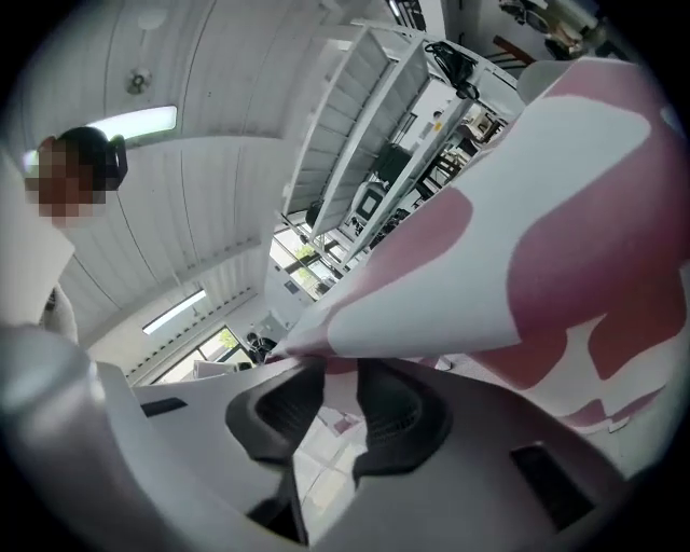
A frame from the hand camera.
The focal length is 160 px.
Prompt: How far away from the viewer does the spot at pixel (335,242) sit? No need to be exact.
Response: 24 feet

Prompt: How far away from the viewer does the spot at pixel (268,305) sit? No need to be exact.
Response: 14 feet

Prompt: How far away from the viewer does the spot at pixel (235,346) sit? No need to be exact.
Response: 11 feet

